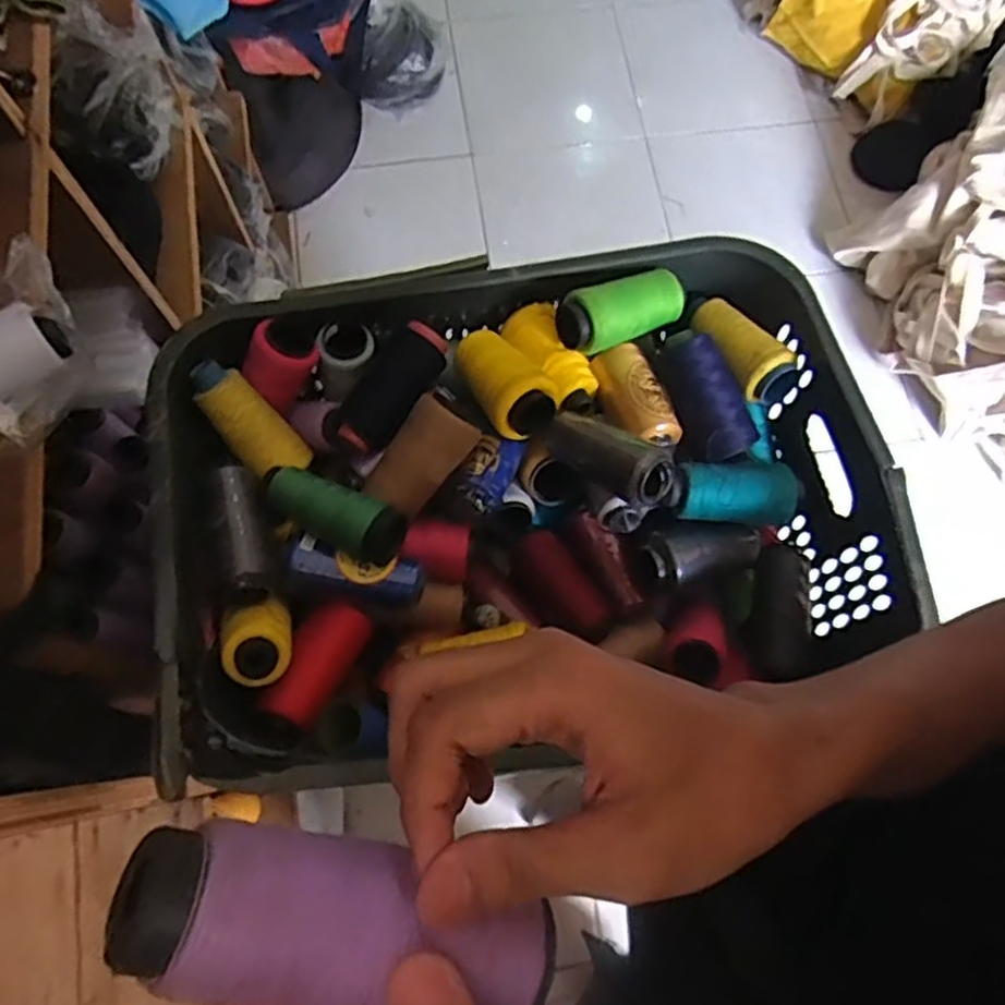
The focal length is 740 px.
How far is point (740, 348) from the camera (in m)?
0.635
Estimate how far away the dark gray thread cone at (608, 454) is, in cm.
61.2
